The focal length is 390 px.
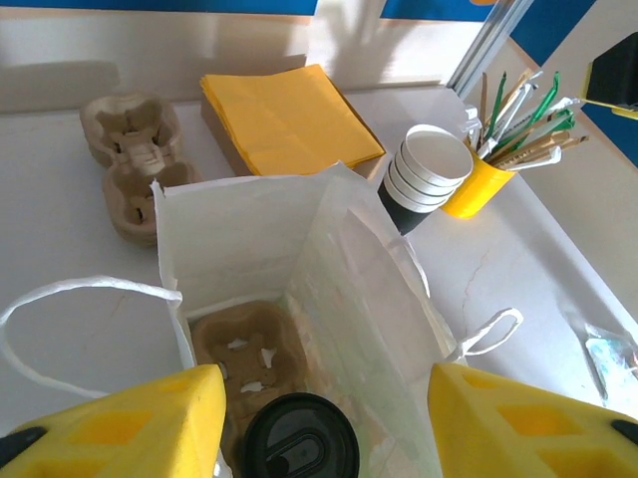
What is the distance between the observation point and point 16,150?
48.9cm

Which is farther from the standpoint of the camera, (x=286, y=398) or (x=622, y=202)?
(x=622, y=202)

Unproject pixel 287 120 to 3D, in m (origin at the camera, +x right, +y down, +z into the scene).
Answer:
(-0.046, -0.170, 0.566)

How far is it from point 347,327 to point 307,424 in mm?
78

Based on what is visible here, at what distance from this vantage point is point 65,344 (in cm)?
38.8

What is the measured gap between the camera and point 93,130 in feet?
1.49

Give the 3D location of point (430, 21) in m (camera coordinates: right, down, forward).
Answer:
(0.201, -0.395, 0.706)

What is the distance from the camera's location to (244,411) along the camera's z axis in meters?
0.36

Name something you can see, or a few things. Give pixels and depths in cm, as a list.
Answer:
- bag (244, 344): 43.1 cm

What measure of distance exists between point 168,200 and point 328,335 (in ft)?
0.65

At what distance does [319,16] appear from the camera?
60.9 cm

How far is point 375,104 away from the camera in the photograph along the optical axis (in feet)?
2.45

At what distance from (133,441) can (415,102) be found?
81.8 cm

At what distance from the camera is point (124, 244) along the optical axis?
18.09 inches

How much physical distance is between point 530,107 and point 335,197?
0.66m

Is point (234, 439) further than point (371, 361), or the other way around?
point (234, 439)

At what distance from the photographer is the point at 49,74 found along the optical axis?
514 mm

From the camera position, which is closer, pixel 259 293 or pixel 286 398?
pixel 286 398
